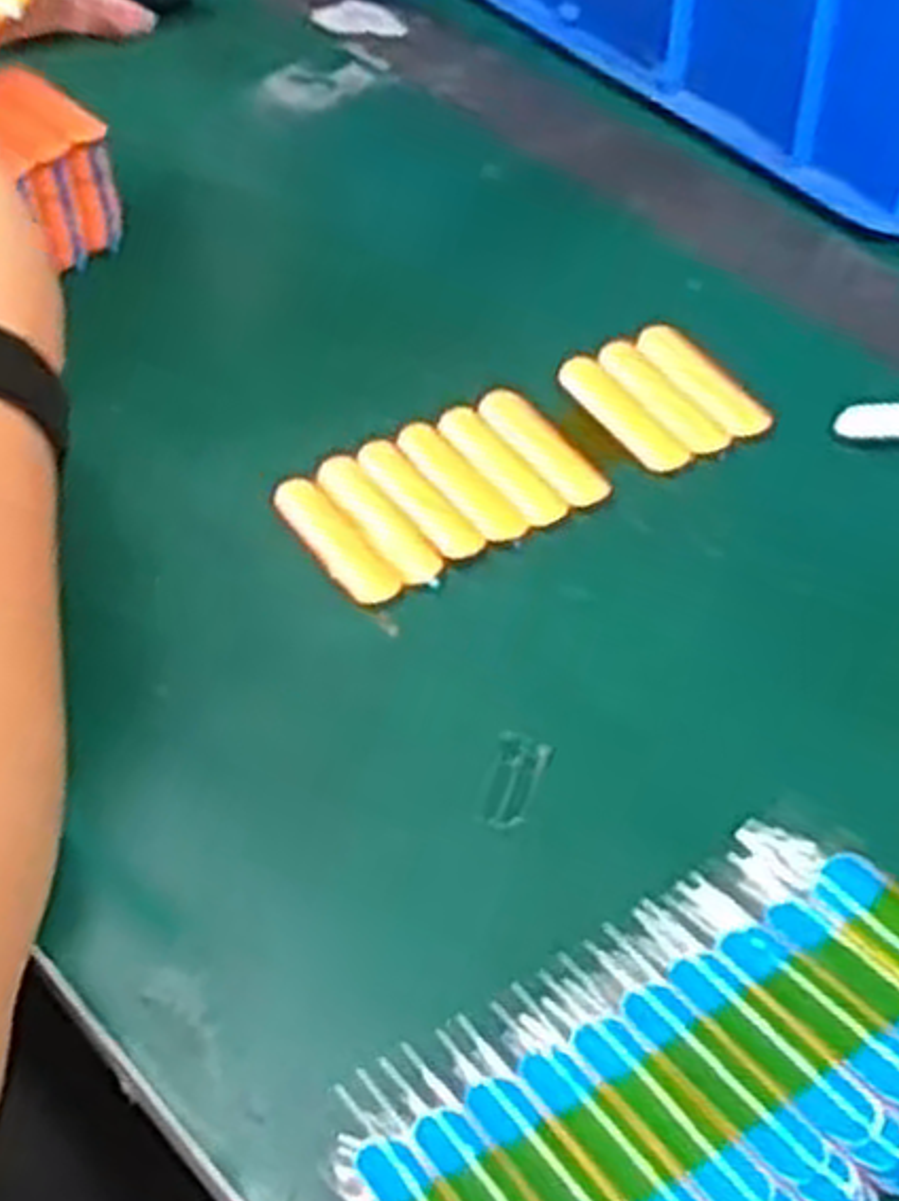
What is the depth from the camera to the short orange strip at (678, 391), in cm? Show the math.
Edge pixels: (557, 372), (773, 421)
Physical span across the line of sight ≈ 7.3 cm
Span in the image = √((773 - 557)² + (421 - 372)²) = 221 px
Focal length ≈ 1650 px
Distance from the camera = focal length × physical span / span in the image = 1650 × 7.3 / 221 = 54.5 cm
